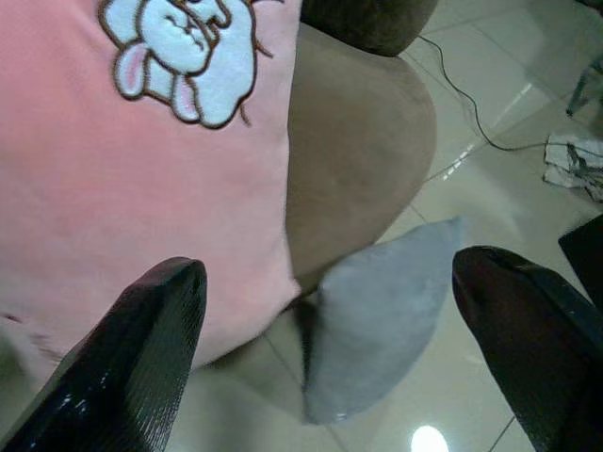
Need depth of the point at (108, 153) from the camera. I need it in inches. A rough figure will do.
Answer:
7
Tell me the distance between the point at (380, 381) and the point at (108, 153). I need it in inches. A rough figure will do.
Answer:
21
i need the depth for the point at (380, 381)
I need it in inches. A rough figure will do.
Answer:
23
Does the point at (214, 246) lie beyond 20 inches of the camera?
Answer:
No.
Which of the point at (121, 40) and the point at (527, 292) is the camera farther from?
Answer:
point at (121, 40)
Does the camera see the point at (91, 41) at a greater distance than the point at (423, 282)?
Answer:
No.
